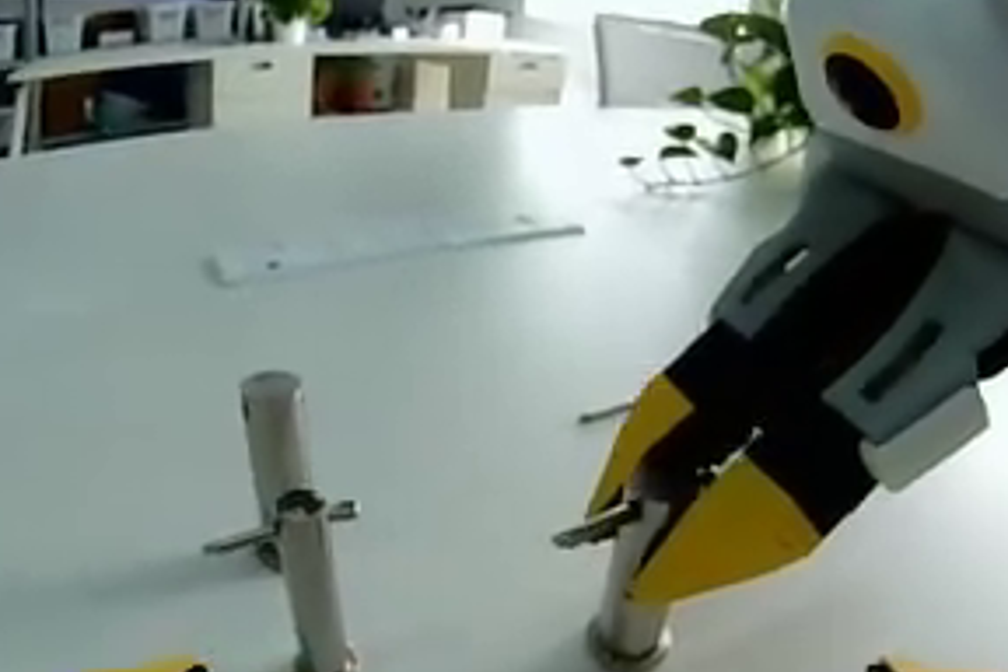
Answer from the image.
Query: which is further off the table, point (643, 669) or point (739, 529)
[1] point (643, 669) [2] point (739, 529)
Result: [2]
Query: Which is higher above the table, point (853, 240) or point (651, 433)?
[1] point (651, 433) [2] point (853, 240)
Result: [2]
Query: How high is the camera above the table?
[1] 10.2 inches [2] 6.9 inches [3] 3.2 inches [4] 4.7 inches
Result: [2]
